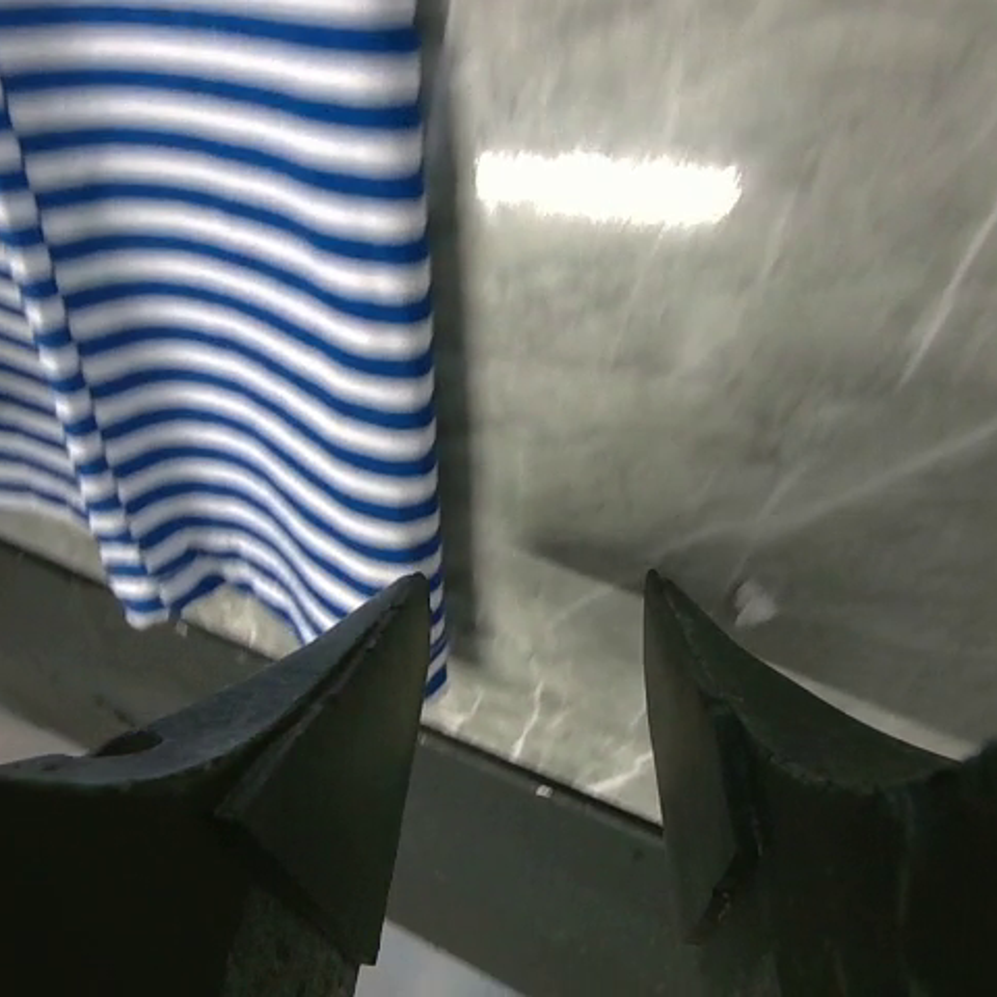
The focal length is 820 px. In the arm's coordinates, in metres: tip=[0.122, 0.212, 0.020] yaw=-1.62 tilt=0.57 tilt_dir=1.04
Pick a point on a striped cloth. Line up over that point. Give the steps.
Striped cloth: pixel (156, 275)
Where the gripper would land: (565, 560)
Gap right in the picture ≈ -0.080 m
Gap up in the picture ≈ 0.047 m
Picture right, in the arm's axes = (cos(yaw), sin(yaw)) = (cos(-1.62), sin(-1.62)) = (-0.049, -0.999)
Picture up, in the arm's axes = (-sin(yaw), cos(yaw)) = (0.999, -0.049)
Move = gap right * picture right + gap up * picture up = -0.080 * (-0.049, -0.999) + 0.047 * (0.999, -0.049) = (0.051, 0.078) m
Target = tip + move = (0.122, 0.212) + (0.051, 0.078) = (0.173, 0.290) m
Distance to move = sqrt(0.051^2 + 0.078^2) = 0.093 m
Already lined up (within 0.02 m)? 0.093 >= 0.02, so no
